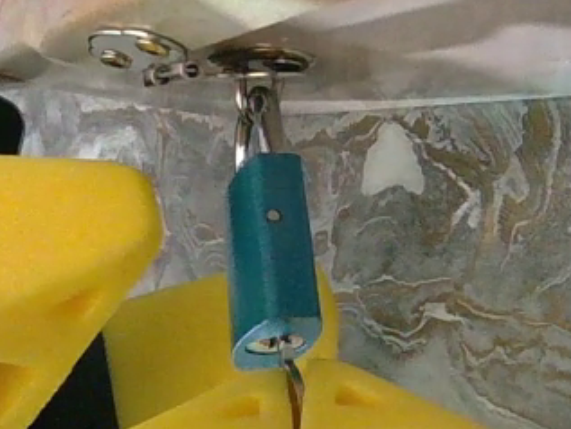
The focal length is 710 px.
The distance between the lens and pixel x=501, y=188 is 14 centimeters.
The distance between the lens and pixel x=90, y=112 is 36 centimeters.
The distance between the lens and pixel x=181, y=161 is 26 centimeters.
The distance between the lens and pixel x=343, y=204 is 18 centimeters.
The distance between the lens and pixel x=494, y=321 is 14 centimeters.
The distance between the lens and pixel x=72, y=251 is 9 centimeters.
